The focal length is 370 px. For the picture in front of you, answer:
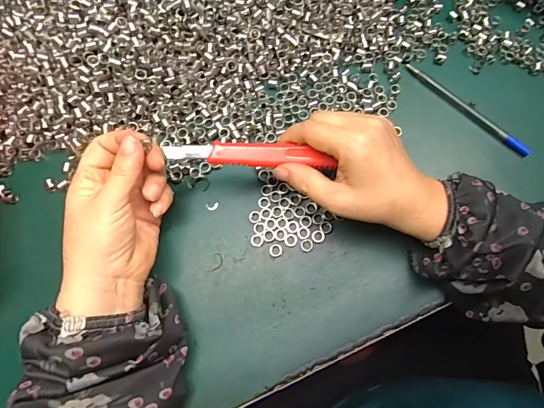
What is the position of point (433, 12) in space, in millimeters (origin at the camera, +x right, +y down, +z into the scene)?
(175, -208, 366)

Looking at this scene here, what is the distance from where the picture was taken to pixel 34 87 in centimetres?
35.0

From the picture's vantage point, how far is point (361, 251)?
12.96 inches

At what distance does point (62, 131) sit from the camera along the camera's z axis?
0.359 metres

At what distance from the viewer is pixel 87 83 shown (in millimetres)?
343

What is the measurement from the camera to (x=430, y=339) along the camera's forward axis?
515 millimetres

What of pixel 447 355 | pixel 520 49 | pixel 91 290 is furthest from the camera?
pixel 447 355

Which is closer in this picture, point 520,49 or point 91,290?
point 91,290

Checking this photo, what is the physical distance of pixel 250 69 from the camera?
357 mm

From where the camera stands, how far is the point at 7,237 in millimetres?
360

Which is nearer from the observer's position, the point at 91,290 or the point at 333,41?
the point at 91,290

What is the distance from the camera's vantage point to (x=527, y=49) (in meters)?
0.348

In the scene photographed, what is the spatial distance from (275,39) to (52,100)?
0.699 ft

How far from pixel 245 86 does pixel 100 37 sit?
0.137 meters

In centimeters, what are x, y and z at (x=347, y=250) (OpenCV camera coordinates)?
(6.8, 3.8, 33.0)

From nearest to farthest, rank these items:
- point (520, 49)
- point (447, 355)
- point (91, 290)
point (91, 290) < point (520, 49) < point (447, 355)

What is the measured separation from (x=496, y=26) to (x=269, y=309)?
0.370 metres

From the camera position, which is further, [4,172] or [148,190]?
[4,172]

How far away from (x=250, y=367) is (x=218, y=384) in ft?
0.088

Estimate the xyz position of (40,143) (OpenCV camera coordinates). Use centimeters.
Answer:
(-21.1, -5.9, 36.0)

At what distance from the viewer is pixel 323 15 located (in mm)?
352

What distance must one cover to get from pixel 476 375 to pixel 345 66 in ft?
1.394

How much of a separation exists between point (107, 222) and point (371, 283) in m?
0.210
